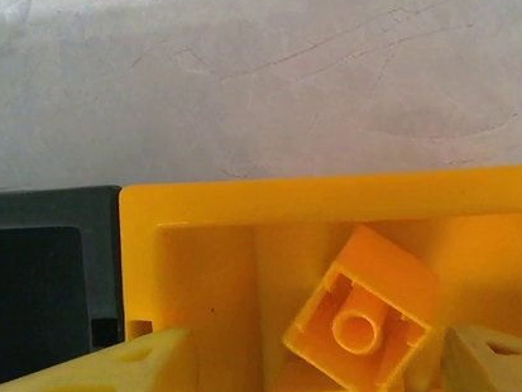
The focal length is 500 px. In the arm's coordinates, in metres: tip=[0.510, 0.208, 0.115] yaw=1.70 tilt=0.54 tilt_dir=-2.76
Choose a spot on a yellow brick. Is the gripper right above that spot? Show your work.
Yellow brick: at (360, 307)
Spot straight below the gripper: (344, 298)
Error right in the image ≈ 0.005 m
Error up in the image ≈ -0.003 m
Image right, in the arm's axes = (cos(yaw), sin(yaw)) = (cos(1.70), sin(1.70)) = (-0.129, 0.992)
Image up, in the arm's axes = (-sin(yaw), cos(yaw)) = (-0.992, -0.129)
Move = error right × image right + error up × image up = 0.005 × (-0.129, 0.992) + (-0.003) × (-0.992, -0.129) = (0.002, 0.005) m
New position = tip + move = (0.510, 0.208) + (0.002, 0.005) = (0.512, 0.213) m
Length of the move = √(0.002² + 0.005²) = 0.005 m
Lined up (within 0.02 m)? 0.005 < 0.02, so yes
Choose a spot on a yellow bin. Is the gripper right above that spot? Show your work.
Yellow bin: at (391, 197)
Spot straight below the gripper: (344, 298)
Error right in the image ≈ 0.014 m
Error up in the image ≈ 0.028 m
Image right, in the arm's axes = (cos(yaw), sin(yaw)) = (cos(1.70), sin(1.70)) = (-0.129, 0.992)
Image up, in the arm's axes = (-sin(yaw), cos(yaw)) = (-0.992, -0.129)
Move = error right × image right + error up × image up = 0.014 × (-0.129, 0.992) + 0.028 × (-0.992, -0.129) = (-0.030, 0.010) m
New position = tip + move = (0.510, 0.208) + (-0.030, 0.010) = (0.480, 0.218) m
Length of the move = √((-0.030)² + 0.010²) = 0.032 m
Lined up (within 0.02 m)? 0.032 ≥ 0.02, so no
